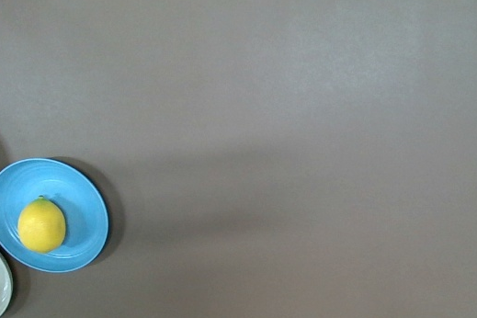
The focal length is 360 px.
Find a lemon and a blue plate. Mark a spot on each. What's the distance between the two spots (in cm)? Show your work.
Lemon: at (40, 221), depth ≈ 55.0 cm
Blue plate: at (27, 179), depth ≈ 58.1 cm
Difference in the image plane ≈ 8.0 cm
Depth difference = 58.1 − 55.0 = 3.1 cm
Total distance = √(difference in the image plane² + depth difference²) = √(8.0² + 3.1²) = 8.6 cm
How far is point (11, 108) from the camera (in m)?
0.563
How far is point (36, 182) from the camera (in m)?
0.584
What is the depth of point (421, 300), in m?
0.647
